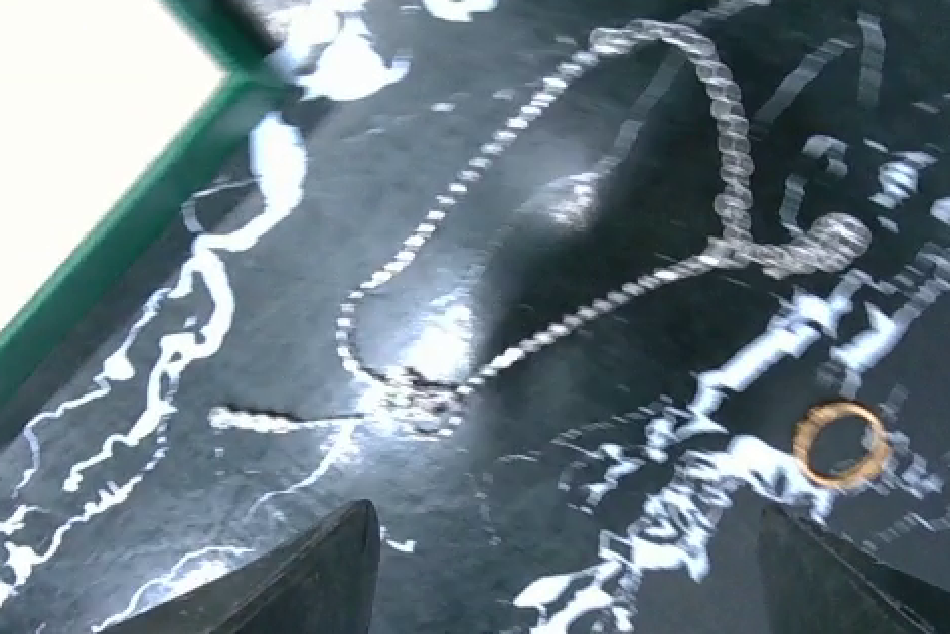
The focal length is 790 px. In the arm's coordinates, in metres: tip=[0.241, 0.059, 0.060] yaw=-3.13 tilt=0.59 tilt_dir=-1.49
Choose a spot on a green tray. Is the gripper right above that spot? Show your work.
Green tray: at (250, 91)
Where the gripper would land: (577, 434)
Gap right in the image: about -0.066 m
Gap up in the image: about 0.081 m
Image right, in the arm's axes = (cos(yaw), sin(yaw)) = (cos(-3.13), sin(-3.13)) = (-1.000, -0.012)
Image up, in the arm's axes = (-sin(yaw), cos(yaw)) = (0.012, -1.000)
Move = gap right * image right + gap up * image up = -0.066 * (-1.000, -0.012) + 0.081 * (0.012, -1.000) = (0.067, -0.080) m
Goal = tip + move = (0.241, 0.059) + (0.067, -0.080) = (0.308, -0.021) m
Length of the move = sqrt(0.067^2 + (-0.080)^2) = 0.104 m
Lined up (within 0.02 m)? 0.104 >= 0.02, so no
